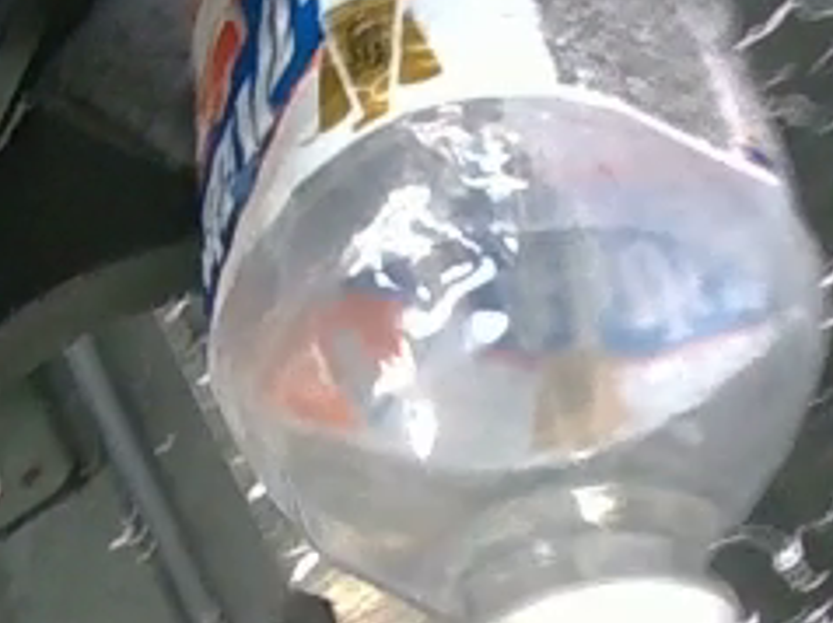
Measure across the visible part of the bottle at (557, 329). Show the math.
Actual size ~ 6.4 cm
Edges: (210, 344), (819, 318)
Size in pixels = sqrt((819 - 210)**2 + (344 - 318)**2) = 610 px
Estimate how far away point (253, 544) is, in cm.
48.2
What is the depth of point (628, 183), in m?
0.132
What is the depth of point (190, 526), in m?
0.488
